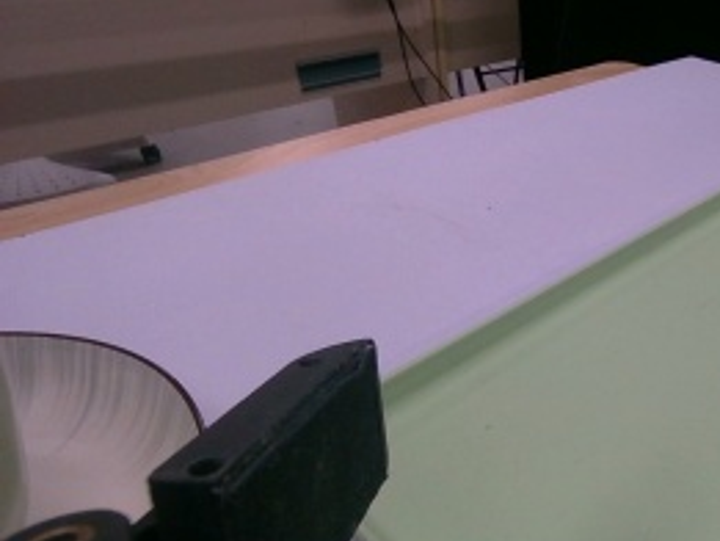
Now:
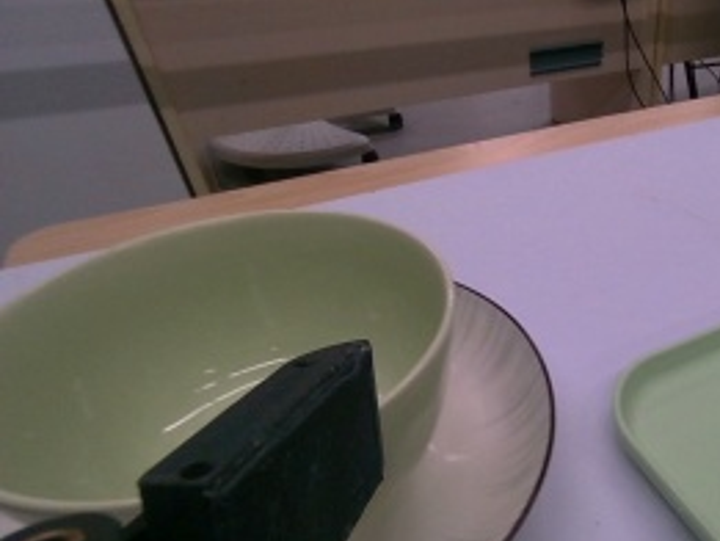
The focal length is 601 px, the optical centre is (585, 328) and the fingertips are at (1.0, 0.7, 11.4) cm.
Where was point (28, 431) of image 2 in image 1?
out of view
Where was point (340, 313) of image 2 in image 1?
out of view
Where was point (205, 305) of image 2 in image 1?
out of view
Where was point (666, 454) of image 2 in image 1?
[394, 503]
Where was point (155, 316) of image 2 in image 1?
out of view
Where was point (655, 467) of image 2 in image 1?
[375, 523]
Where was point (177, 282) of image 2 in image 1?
out of view
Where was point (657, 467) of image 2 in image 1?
[373, 526]
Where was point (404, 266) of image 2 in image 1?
out of view
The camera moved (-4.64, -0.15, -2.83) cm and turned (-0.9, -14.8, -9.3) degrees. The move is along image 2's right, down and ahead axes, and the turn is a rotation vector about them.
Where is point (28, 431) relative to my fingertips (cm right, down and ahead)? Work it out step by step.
Match in image 1: out of view, so can't triangulate
Estimated depth ≈ 15.5 cm
Right of the camera = (x − centre x) × depth ÷ focal length = (28 − 585) × 15.5 ÷ 601 = -14.4 cm
Down from the camera = (y − centre y) × depth ÷ focal length = (431 − 328) × 15.5 ÷ 601 = 2.7 cm
Offset = (right, down, depth) − fingertips = (-14.4, 2.7, 15.5) − (1.0, 0.7, 11.4) = (-15.4, 2.0, 4.1) cm
Would closing now pinch that exact spot? no
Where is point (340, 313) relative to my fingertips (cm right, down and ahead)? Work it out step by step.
Match in image 1: out of view, so can't triangulate
Estimated depth ≈ 21.2 cm
Right of the camera = (x − centre x) × depth ÷ focal length = (340 − 585) × 21.2 ÷ 601 = -8.6 cm
Down from the camera = (y − centre y) × depth ÷ focal length = (313 − 328) × 21.2 ÷ 601 = -0.5 cm
Offset = (right, down, depth) − fingertips = (-8.6, -0.5, 21.2) − (1.0, 0.7, 11.4) = (-9.6, -1.2, 9.8) cm
Would closing now pinch that exact spot? no
